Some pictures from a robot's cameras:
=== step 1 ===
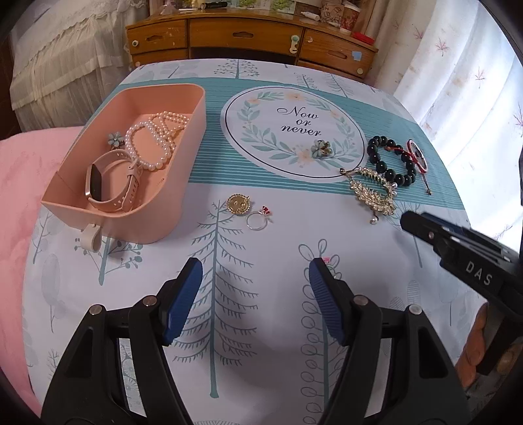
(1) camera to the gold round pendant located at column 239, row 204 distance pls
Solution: roughly 173 mm
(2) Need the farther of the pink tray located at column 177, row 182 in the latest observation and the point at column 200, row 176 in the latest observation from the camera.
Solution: the point at column 200, row 176 in the latest observation
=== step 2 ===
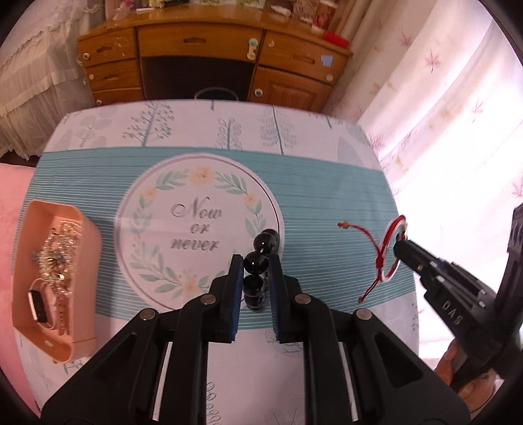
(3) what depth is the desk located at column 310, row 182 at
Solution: roughly 282 mm
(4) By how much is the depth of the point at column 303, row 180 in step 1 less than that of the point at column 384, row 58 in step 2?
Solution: 221 mm
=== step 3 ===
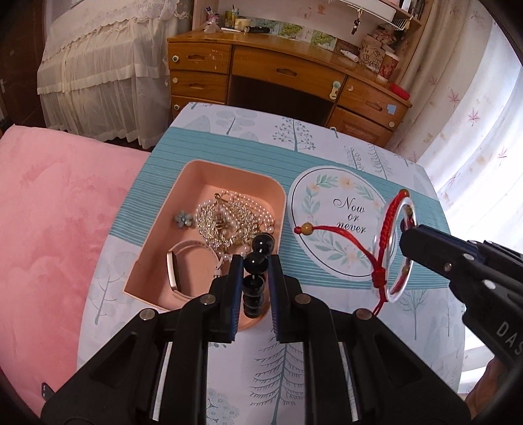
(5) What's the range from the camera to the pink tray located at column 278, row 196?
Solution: roughly 246 mm
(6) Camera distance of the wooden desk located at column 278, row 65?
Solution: roughly 709 mm
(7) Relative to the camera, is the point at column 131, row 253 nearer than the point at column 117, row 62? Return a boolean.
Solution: true
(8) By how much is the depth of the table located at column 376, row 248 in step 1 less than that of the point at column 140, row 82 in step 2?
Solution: 504 mm
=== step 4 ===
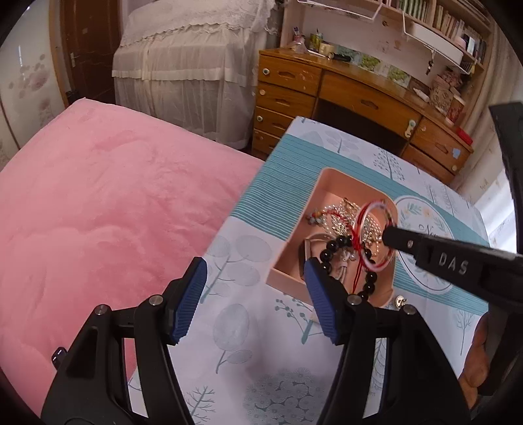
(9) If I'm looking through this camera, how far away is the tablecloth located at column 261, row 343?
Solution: roughly 172 mm
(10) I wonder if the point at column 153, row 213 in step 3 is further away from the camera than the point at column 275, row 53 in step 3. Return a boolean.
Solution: false
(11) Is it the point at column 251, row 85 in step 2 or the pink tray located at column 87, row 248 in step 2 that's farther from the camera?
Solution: the point at column 251, row 85 in step 2
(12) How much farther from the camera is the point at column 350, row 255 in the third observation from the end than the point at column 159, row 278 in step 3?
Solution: 49 mm
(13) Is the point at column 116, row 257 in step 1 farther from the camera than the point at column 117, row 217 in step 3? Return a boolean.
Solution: false
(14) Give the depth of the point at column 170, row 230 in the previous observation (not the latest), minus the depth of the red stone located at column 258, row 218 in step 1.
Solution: 45 mm
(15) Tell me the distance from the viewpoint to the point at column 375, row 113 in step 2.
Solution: roughly 513 mm
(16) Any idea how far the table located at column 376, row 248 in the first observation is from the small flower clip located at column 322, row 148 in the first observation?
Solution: roughly 124 mm
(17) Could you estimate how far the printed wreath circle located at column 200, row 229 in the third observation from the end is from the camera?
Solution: roughly 219 mm
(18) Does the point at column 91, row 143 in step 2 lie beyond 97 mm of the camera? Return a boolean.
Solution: true
